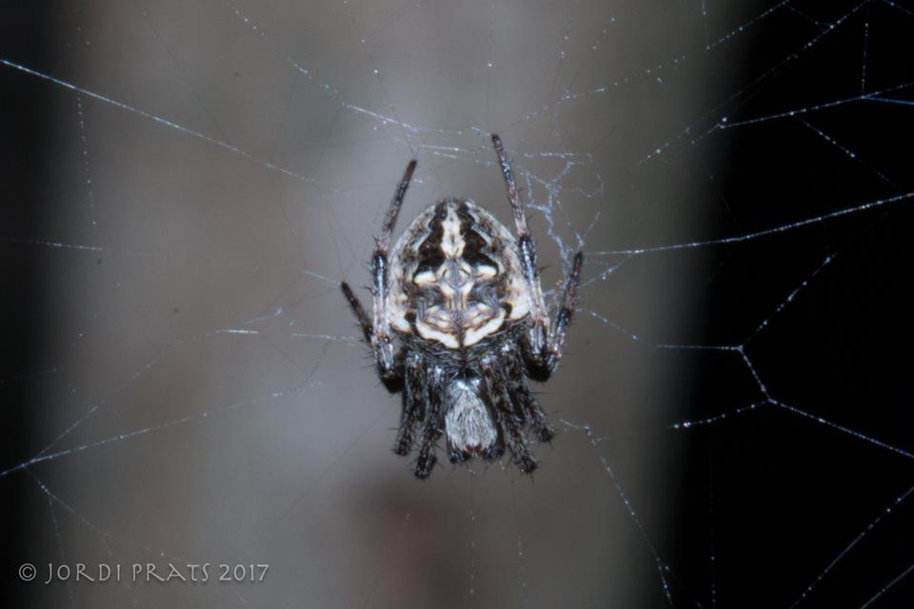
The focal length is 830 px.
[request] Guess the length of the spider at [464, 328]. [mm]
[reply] 10
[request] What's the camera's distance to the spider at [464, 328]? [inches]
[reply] 1.0
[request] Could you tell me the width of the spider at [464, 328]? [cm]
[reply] 0.6
